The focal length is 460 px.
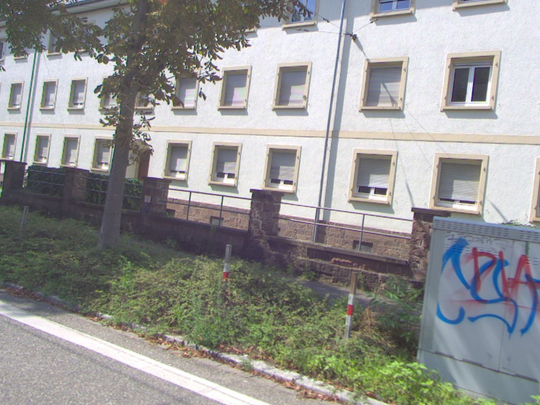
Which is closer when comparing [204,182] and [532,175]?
[532,175]

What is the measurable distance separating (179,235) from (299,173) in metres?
6.44

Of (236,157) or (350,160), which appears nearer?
(350,160)

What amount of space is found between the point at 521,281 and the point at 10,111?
31.0m

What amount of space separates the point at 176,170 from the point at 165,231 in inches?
356

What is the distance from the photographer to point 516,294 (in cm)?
390

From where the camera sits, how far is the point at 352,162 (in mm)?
15408

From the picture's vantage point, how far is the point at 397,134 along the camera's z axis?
1460 cm

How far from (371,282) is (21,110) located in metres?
26.3

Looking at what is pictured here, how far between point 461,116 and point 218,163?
31.4ft

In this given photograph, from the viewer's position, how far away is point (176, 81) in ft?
22.5

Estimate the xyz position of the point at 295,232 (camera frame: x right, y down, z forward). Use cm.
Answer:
(93, 103, 1644)

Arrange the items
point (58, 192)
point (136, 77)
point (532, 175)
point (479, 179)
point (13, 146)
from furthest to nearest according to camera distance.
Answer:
point (13, 146) → point (58, 192) → point (479, 179) → point (532, 175) → point (136, 77)

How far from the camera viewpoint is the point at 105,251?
259 inches

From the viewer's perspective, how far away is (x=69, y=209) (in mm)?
14021

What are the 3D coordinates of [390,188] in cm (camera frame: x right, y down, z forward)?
(389, -45, 1459)

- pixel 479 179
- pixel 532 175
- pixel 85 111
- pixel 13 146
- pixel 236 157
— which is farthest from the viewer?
pixel 13 146

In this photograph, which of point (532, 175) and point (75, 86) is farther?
point (75, 86)

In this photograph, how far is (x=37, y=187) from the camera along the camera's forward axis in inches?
623

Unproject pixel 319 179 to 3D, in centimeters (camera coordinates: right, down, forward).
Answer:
(175, -79, 1611)

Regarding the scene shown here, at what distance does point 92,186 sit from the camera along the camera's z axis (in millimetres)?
15730

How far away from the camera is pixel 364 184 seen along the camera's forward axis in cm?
1530

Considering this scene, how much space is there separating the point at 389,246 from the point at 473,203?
280 cm
